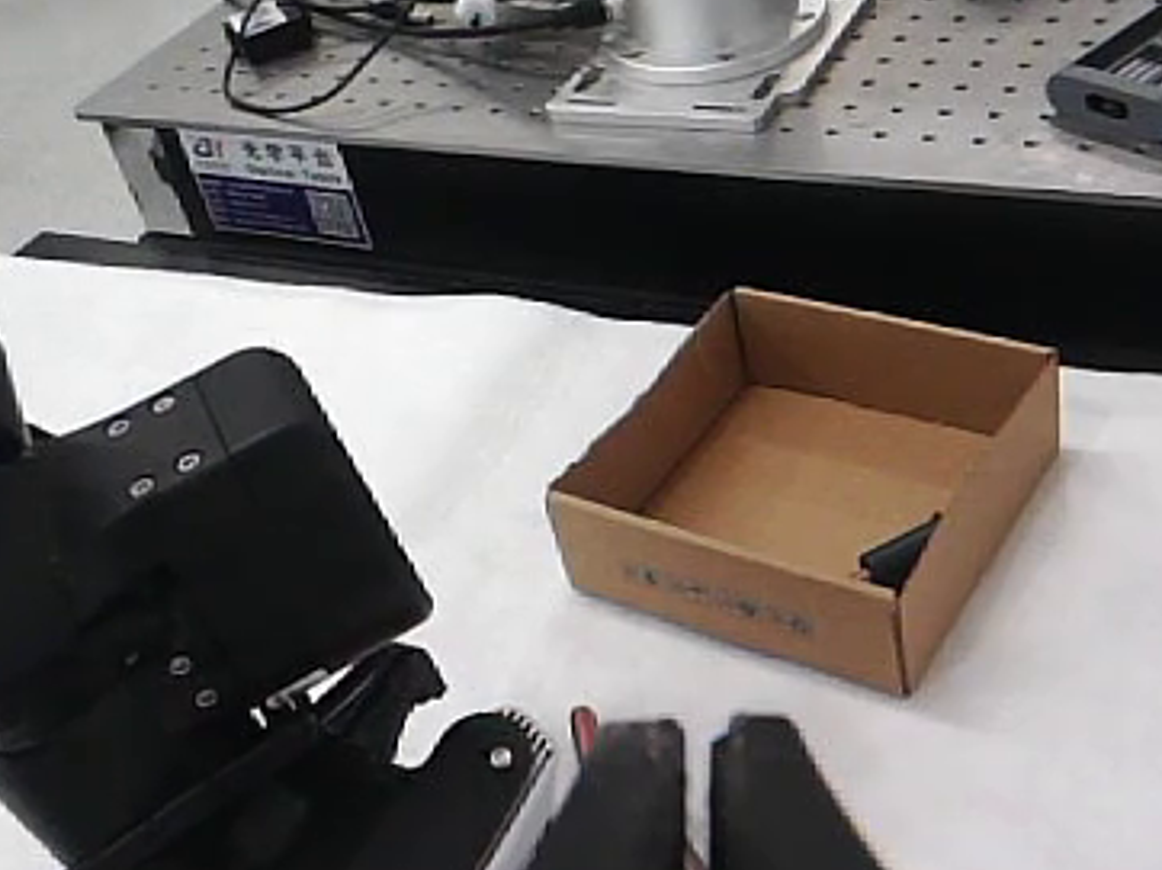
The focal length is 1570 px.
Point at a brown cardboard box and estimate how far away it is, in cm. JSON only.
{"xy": [743, 560], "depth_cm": 54.5}
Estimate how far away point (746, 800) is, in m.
0.10
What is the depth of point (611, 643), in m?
0.59
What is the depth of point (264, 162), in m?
0.90
